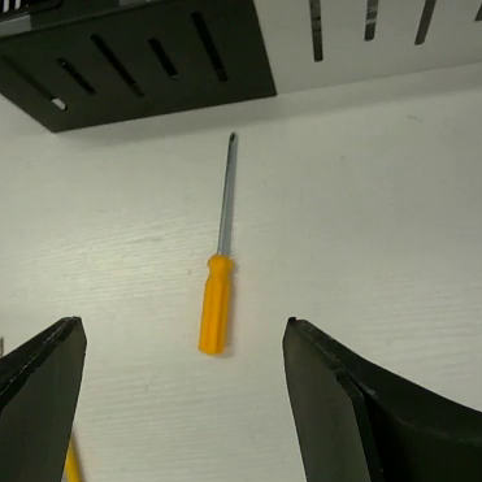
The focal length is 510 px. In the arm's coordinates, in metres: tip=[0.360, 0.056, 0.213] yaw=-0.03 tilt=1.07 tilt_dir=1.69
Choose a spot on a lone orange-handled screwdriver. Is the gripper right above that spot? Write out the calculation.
Lone orange-handled screwdriver: pixel (218, 273)
Where the gripper would land: (272, 346)
Offset right in the image ≈ -0.034 m
Offset up in the image ≈ 0.050 m
Image right, in the arm's axes = (cos(yaw), sin(yaw)) = (cos(-0.03), sin(-0.03)) = (1.000, -0.030)
Image up, in the arm's axes = (-sin(yaw), cos(yaw)) = (0.030, 1.000)
Move = offset right · image right + offset up · image up = -0.034 · (1.000, -0.030) + 0.050 · (0.030, 1.000) = (-0.033, 0.051) m
Goal = tip + move = (0.360, 0.056) + (-0.033, 0.051) = (0.327, 0.107) m
Length of the move = √((-0.033)² + 0.051²) = 0.061 m
Lined up (within 0.02 m)? 0.061 ≥ 0.02, so no
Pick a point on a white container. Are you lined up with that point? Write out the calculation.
White container: pixel (418, 14)
Where the gripper would land: (272, 346)
Offset right in the image ≈ 0.100 m
Offset up in the image ≈ 0.185 m
Image right, in the arm's axes = (cos(yaw), sin(yaw)) = (cos(-0.03), sin(-0.03)) = (1.000, -0.030)
Image up, in the arm's axes = (-sin(yaw), cos(yaw)) = (0.030, 1.000)
Move = offset right · image right + offset up · image up = 0.100 · (1.000, -0.030) + 0.185 · (0.030, 1.000) = (0.106, 0.182) m
Goal = tip + move = (0.360, 0.056) + (0.106, 0.182) = (0.466, 0.238) m
Length of the move = √(0.106² + 0.182²) = 0.211 m
Lined up (within 0.02 m)? 0.211 ≥ 0.02, so no
